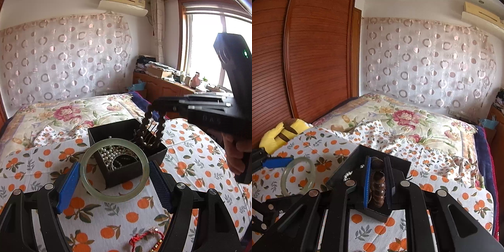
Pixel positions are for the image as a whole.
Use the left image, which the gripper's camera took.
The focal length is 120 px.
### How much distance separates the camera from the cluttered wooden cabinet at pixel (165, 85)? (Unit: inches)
That's 62.7 in.

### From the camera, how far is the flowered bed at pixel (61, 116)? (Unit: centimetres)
It's 94.3 cm away.

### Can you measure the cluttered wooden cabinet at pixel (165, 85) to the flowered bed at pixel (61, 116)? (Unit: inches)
approx 55.4 in

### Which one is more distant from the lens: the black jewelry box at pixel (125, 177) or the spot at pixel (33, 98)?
The spot at pixel (33, 98) is the farther one.

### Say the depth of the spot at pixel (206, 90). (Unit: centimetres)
It's about 126.8 cm away.

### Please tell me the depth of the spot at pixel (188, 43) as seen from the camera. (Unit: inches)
Depth: 57.2 in.

